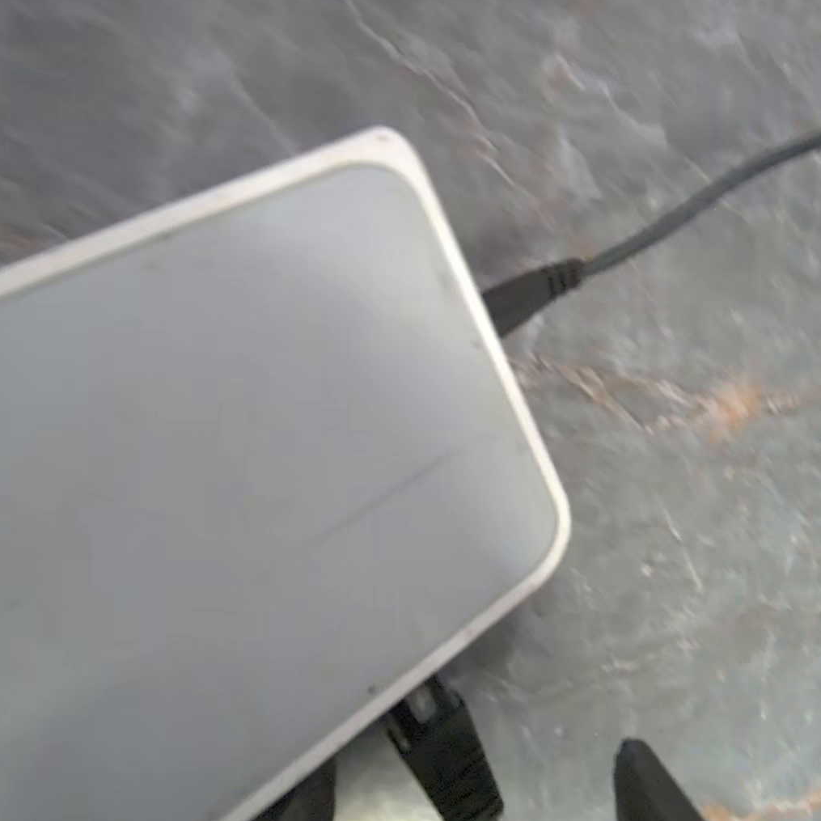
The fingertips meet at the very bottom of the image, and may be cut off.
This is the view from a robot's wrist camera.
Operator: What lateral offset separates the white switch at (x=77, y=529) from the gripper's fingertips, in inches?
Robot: left: 2.0
